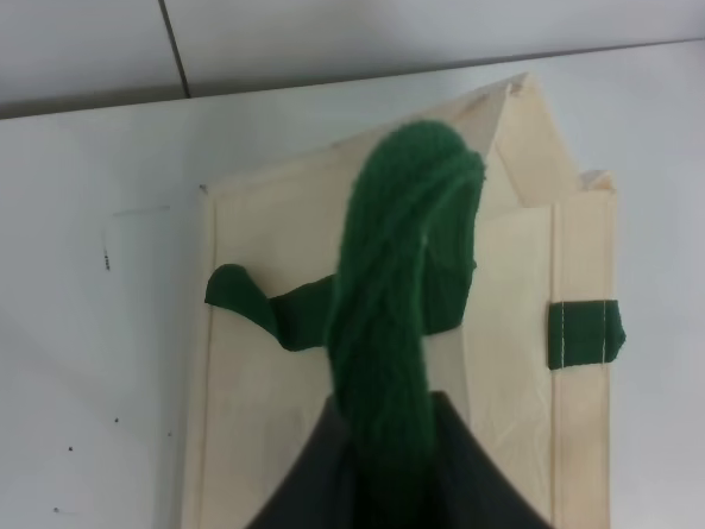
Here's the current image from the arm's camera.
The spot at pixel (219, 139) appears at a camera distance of 51.7 cm.
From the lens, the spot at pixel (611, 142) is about 53.8 cm away.
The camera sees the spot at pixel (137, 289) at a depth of 48.5 cm.
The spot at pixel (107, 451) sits 45.7 cm from the camera.
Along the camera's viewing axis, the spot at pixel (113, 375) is 46.9 cm out.
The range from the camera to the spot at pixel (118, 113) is 51.7 cm.
